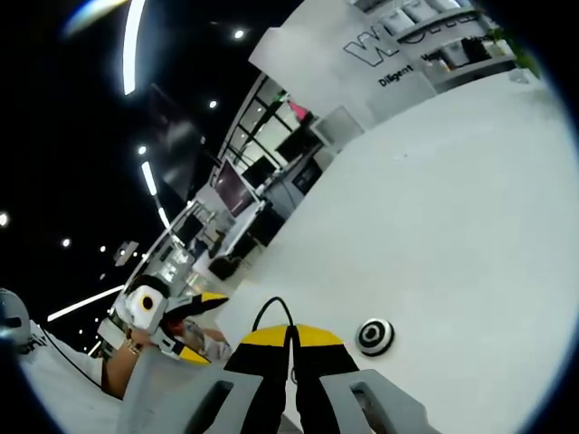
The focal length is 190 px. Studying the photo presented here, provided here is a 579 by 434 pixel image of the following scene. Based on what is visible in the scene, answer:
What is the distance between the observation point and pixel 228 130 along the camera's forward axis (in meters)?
3.84

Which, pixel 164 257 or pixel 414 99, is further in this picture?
pixel 164 257

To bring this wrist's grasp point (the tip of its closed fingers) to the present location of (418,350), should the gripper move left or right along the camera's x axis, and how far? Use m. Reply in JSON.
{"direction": "right", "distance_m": 0.117}

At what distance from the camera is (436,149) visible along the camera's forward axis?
31.9 centimetres

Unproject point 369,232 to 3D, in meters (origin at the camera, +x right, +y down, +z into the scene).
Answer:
(0.140, 0.004, 0.325)

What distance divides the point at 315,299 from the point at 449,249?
0.719 ft

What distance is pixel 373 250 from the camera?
285 millimetres

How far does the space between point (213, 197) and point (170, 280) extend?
272.8cm

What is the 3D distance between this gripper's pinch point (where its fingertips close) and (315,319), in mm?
162

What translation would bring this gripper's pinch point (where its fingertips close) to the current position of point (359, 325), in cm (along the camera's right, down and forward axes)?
(7.9, 5.4, 7.9)

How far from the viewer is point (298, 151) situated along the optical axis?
3281mm

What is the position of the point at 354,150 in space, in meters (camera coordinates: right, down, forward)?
(0.299, -0.386, 0.825)

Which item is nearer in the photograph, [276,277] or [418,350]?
[418,350]

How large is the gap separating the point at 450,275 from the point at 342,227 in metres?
0.27

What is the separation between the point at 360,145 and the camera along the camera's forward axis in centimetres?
82.5

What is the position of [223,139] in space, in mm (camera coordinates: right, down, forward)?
(-1681, -2232, 4079)

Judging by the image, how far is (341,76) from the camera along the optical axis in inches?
65.53

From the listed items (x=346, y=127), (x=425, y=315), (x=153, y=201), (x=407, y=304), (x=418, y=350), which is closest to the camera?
(x=418, y=350)

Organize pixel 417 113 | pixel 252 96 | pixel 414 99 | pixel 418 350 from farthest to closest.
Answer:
1. pixel 252 96
2. pixel 414 99
3. pixel 417 113
4. pixel 418 350

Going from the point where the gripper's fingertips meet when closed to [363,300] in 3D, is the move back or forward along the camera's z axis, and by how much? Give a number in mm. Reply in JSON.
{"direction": "forward", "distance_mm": 105}

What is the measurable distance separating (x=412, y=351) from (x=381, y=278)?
11.5 cm

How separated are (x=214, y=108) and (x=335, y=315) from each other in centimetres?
388.2

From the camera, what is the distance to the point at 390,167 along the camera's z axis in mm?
437

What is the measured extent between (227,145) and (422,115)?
15.400ft

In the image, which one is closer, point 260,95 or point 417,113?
point 417,113

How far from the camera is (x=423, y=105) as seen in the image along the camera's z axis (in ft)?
1.91

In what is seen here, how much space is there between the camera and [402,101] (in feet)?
2.69
